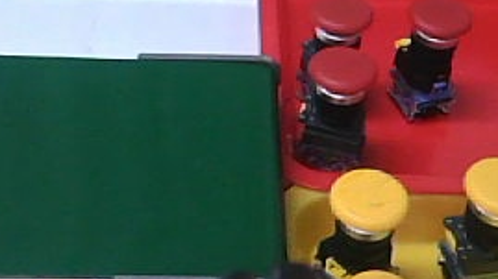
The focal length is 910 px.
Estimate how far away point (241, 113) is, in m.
0.48
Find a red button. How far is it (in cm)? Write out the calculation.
Location: (343, 71)
Edges: (308, 71), (374, 71)
Span in the image = 374 - 308 = 66 px
Real span ≈ 3.6 cm
Depth = focal length · real span / span in the image = 910 · 3.6 / 66 = 49.6 cm
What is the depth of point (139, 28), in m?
0.64
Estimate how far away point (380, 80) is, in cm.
60.4
